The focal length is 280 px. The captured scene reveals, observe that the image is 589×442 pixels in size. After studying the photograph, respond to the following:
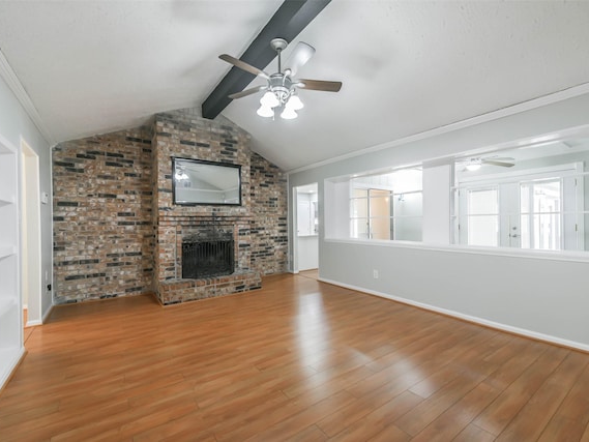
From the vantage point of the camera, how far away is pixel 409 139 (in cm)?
379

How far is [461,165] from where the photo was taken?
4173mm

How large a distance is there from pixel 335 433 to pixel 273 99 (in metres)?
2.48

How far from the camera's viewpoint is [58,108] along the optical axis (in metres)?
3.11

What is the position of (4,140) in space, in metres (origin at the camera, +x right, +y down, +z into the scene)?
(-2.27, -0.63, 2.24)

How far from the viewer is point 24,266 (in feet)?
11.4

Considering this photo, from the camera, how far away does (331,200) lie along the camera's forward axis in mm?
5335

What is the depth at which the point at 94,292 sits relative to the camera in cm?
447

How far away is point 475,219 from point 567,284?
3900 mm

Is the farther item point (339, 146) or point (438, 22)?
point (339, 146)

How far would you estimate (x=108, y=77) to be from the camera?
2822 mm

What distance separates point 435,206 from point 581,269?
5.15 feet

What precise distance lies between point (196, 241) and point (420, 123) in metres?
3.74

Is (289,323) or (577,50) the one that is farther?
(289,323)

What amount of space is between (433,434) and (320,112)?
11.9 feet

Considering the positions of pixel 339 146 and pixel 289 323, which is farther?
pixel 339 146

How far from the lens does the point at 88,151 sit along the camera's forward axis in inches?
174

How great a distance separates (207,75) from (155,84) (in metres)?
0.61

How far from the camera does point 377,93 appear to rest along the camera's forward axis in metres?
3.22

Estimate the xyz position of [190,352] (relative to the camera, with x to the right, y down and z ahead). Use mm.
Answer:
(-958, 1223, 2620)

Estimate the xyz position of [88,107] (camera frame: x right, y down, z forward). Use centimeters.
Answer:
(-242, -134, 334)

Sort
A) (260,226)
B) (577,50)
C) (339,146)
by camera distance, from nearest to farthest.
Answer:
(577,50)
(339,146)
(260,226)

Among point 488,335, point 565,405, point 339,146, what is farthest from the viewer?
point 339,146
